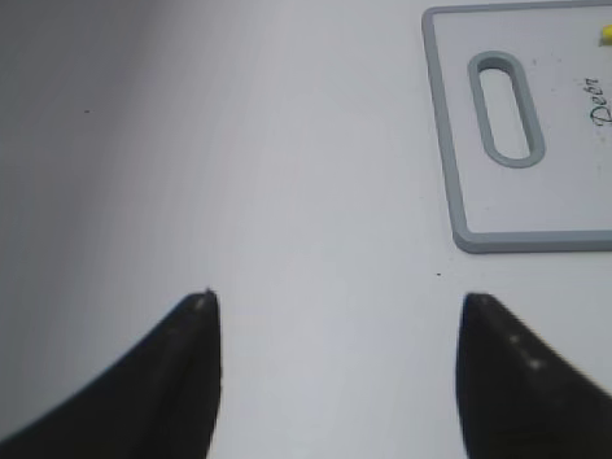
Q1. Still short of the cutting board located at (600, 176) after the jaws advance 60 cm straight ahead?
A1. No.

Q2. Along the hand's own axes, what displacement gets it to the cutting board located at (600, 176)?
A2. Move the gripper 0.171 m right, 0.074 m down and 0.281 m forward.

